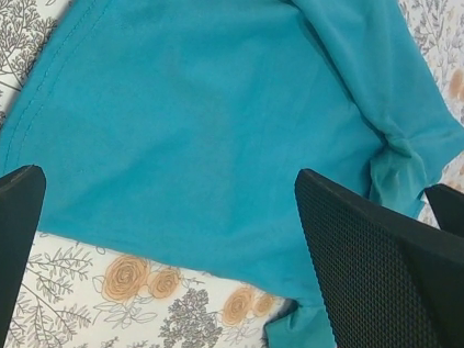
**Question:** Sideways distance, fingertips to the teal cloth @ (234, 52)?
**Answer:** About 4.8cm right, I think.

**Question:** What's the camera depth reading for the teal cloth @ (234, 52)?
**Answer:** Estimated at 31.9cm.

